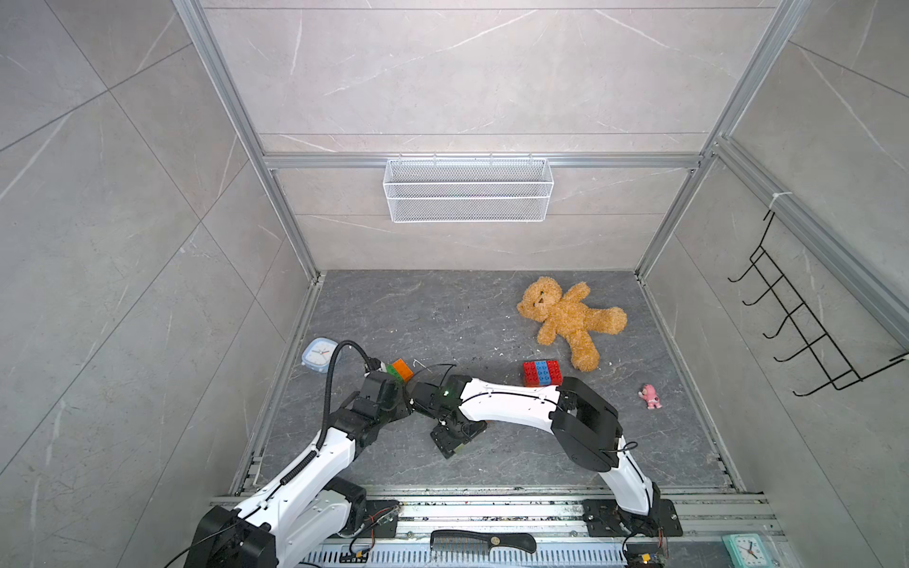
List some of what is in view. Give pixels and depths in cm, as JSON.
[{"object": "white wire mesh basket", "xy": [515, 194], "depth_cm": 90.0}, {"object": "black comb", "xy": [442, 538], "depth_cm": 72.7}, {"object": "pink small toy", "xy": [647, 392], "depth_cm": 91.7}]
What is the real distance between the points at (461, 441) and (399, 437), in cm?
18.9
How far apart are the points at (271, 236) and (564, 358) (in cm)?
93.8
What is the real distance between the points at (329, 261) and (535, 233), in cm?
72.9
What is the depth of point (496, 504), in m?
0.779
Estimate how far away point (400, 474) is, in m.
0.812
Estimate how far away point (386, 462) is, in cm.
83.0
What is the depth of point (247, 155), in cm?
89.8
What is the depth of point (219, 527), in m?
0.406
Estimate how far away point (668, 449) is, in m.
0.851
